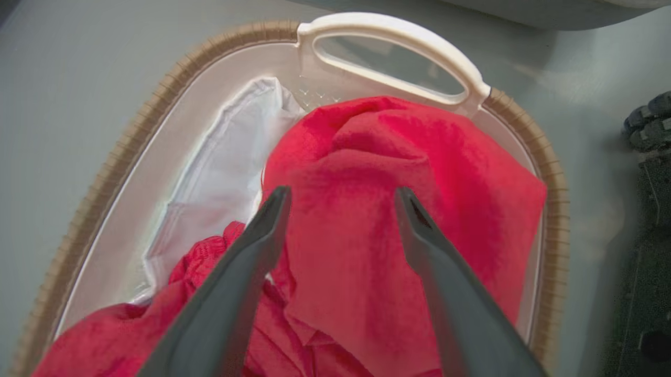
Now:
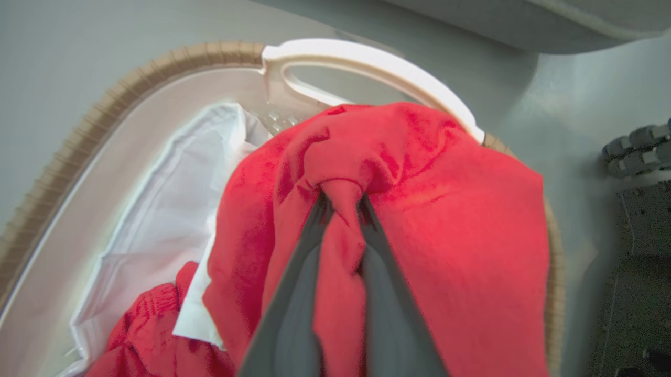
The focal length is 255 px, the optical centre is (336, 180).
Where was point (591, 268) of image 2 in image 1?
[615, 241]
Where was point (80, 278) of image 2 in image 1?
[151, 220]
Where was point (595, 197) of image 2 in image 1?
[619, 171]
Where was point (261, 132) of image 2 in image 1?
[293, 106]
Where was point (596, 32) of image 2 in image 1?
[605, 2]
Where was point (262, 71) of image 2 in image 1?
[297, 45]
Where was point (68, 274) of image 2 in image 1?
[143, 214]
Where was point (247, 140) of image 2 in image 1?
[283, 109]
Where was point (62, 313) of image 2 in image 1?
[136, 247]
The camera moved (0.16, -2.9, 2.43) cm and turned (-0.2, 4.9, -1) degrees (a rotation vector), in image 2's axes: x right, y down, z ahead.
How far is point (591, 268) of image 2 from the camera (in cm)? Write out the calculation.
Match in image 1: (615, 241)
Lens distortion: too large to triangulate
Depth ~ 29.0 cm
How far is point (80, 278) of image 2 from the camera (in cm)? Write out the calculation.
Match in image 1: (151, 220)
Lens distortion: too large to triangulate
Depth ~ 12.6 cm
